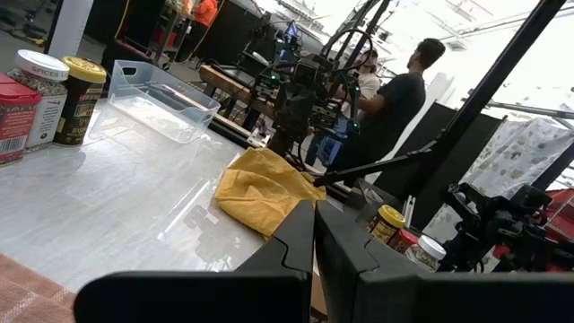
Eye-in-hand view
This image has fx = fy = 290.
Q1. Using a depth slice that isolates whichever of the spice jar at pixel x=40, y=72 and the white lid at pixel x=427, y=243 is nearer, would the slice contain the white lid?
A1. No

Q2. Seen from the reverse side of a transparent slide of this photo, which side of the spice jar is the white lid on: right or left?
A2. Left

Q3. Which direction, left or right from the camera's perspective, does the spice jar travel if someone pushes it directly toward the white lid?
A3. Right

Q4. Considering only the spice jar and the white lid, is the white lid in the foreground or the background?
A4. The background

